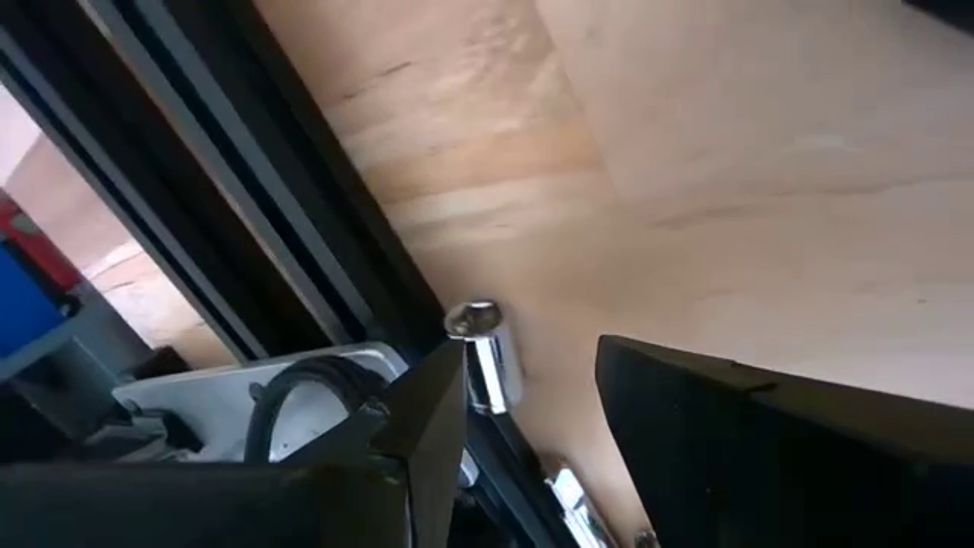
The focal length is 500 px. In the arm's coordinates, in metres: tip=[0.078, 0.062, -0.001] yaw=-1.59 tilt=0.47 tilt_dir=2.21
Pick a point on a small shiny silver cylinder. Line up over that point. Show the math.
Small shiny silver cylinder: at (486, 358)
Going straight down, the gripper lands at: (555, 323)
Gap right in the image ≈ -0.013 m
Gap up in the image ≈ -0.005 m
Image right, in the arm's axes = (cos(yaw), sin(yaw)) = (cos(-1.59), sin(-1.59)) = (-0.019, -1.000)
Image up, in the arm's axes = (-sin(yaw), cos(yaw)) = (1.000, -0.019)
Move = gap right × image right + gap up × image up = -0.013 × (-0.019, -1.000) + (-0.005) × (1.000, -0.019) = (-0.005, 0.013) m
Goal = tip + move = (0.078, 0.062) + (-0.005, 0.013) = (0.073, 0.075) m
Distance to move = √((-0.005)² + 0.013²) = 0.014 m
Already lined up (within 0.02 m)? 0.014 < 0.02, so yes
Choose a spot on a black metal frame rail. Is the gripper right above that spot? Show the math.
Black metal frame rail: at (305, 229)
Going straight down, the gripper lands at: (555, 323)
Gap right in the image ≈ -0.056 m
Gap up in the image ≈ 0.023 m
Image right, in the arm's axes = (cos(yaw), sin(yaw)) = (cos(-1.59), sin(-1.59)) = (-0.019, -1.000)
Image up, in the arm's axes = (-sin(yaw), cos(yaw)) = (1.000, -0.019)
Move = gap right × image right + gap up × image up = -0.056 × (-0.019, -1.000) + 0.023 × (1.000, -0.019) = (0.024, 0.056) m
Goal = tip + move = (0.078, 0.062) + (0.024, 0.056) = (0.102, 0.118) m
Distance to move = √(0.024² + 0.056²) = 0.061 m
Lined up (within 0.02 m)? 0.061 ≥ 0.02, so no
